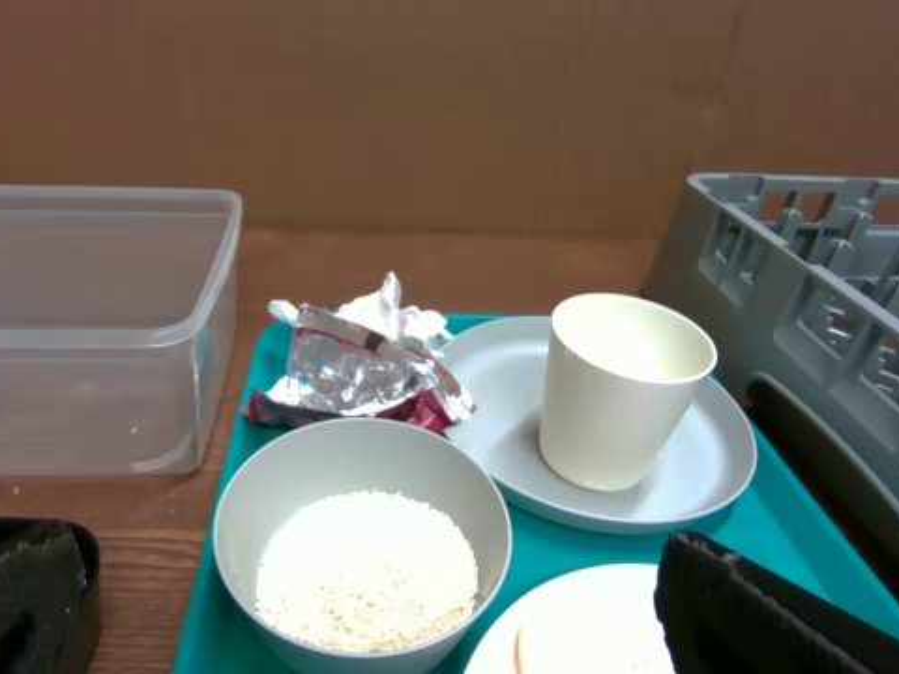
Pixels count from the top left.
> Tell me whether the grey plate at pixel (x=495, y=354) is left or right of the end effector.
Right
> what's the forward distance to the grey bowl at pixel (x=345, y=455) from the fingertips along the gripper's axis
17.5 cm
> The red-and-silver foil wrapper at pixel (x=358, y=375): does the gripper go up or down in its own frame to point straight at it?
Down
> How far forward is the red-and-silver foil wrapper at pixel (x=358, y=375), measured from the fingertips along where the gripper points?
22.8 cm
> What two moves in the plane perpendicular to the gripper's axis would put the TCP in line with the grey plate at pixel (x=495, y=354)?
Right by 8.7 cm / down by 12.5 cm
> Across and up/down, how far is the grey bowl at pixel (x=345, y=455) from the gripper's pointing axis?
Left by 1.2 cm / down by 11.3 cm
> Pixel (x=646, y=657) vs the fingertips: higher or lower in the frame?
Lower
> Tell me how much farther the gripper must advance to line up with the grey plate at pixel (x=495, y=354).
30.5 cm
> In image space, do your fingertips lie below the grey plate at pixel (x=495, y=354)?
Yes
